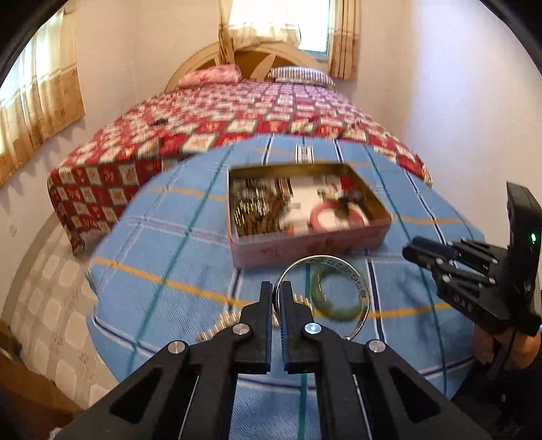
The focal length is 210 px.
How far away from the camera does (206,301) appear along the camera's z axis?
0.646 ft

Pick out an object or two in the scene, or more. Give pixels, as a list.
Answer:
- silver bangle (325, 290)

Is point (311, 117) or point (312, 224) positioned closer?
point (312, 224)

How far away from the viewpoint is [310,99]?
989 mm

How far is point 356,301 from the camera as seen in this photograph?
0.206 meters

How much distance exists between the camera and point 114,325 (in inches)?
5.91

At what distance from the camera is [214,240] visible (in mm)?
256

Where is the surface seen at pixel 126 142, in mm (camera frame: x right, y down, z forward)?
(-523, -324, 555)

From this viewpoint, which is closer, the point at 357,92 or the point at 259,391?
the point at 259,391

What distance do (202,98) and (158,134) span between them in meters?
0.698

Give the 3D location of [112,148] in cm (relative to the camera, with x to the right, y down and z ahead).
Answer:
(-57.5, -30.4, 53.7)

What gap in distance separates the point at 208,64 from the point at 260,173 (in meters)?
2.317

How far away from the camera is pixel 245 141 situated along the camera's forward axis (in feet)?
1.461

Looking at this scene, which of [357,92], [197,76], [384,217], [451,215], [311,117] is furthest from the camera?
[357,92]

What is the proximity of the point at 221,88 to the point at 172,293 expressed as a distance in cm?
169.0

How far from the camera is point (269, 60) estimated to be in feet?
5.449

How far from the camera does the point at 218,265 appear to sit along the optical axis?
0.231 m

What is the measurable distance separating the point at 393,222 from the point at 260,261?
0.217 metres
